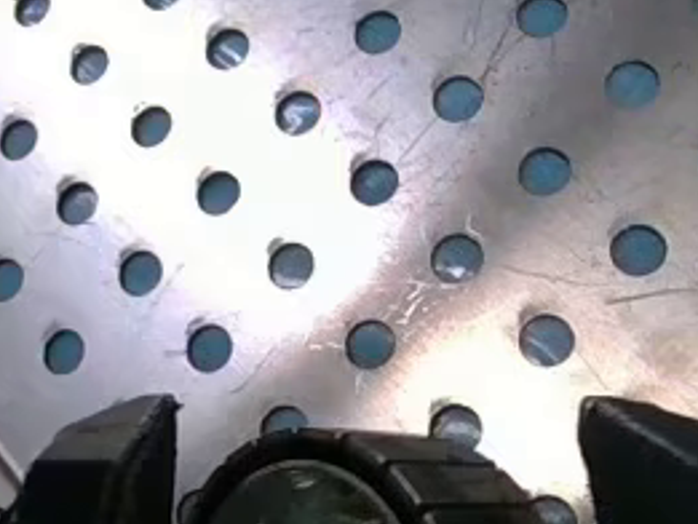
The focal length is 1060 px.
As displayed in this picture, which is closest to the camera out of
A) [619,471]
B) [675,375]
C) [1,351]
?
[619,471]

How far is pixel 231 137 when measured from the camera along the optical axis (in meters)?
0.160

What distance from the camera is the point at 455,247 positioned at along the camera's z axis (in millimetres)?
146

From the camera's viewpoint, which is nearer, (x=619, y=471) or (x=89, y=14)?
(x=619, y=471)

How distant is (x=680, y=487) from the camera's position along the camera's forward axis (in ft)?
0.269

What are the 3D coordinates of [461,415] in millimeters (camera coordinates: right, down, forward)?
(15, 21, 140)

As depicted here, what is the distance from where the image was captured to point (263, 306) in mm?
152

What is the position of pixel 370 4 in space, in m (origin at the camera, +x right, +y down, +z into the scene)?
(0.003, -0.038, 0.160)

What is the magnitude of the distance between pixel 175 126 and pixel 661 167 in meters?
0.072

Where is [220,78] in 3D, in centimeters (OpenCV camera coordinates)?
(-2.0, -2.8, 16.3)

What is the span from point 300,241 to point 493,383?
0.035m

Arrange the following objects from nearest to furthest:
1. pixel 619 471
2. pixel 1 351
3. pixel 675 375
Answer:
1. pixel 619 471
2. pixel 675 375
3. pixel 1 351

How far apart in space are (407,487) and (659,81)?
0.238 ft

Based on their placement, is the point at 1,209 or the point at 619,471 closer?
the point at 619,471

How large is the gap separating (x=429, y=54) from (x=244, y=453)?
73 millimetres

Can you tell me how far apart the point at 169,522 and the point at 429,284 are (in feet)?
0.212

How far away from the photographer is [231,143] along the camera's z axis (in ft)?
0.525

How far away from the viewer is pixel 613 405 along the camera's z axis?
0.324 ft

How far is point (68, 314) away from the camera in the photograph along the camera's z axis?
15.9 centimetres

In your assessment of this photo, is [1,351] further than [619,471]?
Yes

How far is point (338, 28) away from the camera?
0.526ft

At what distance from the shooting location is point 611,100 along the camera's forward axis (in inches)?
5.74

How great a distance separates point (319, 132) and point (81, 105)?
4.1cm
